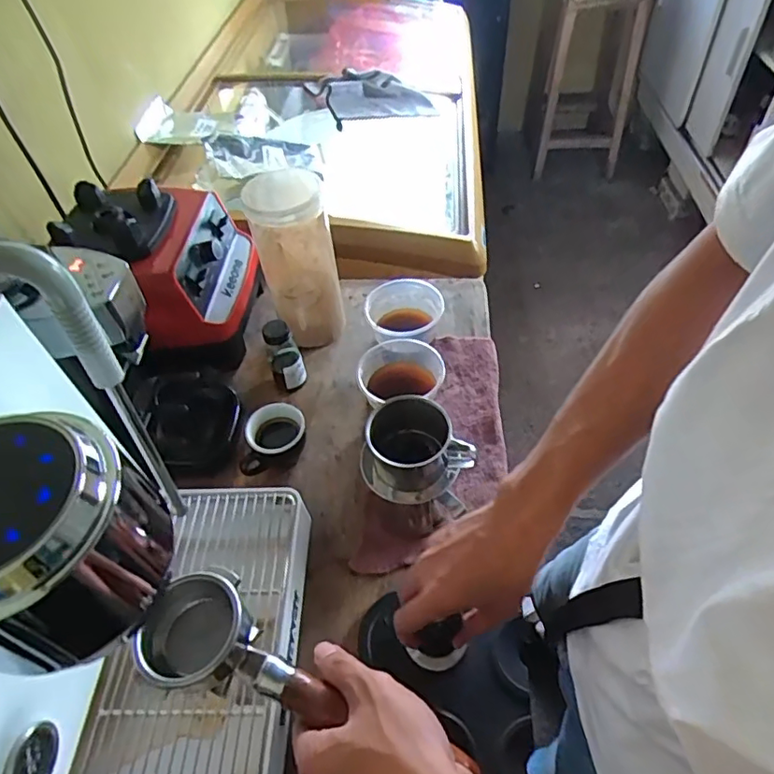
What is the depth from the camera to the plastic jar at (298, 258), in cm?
70.1
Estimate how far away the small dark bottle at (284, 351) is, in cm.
68.2
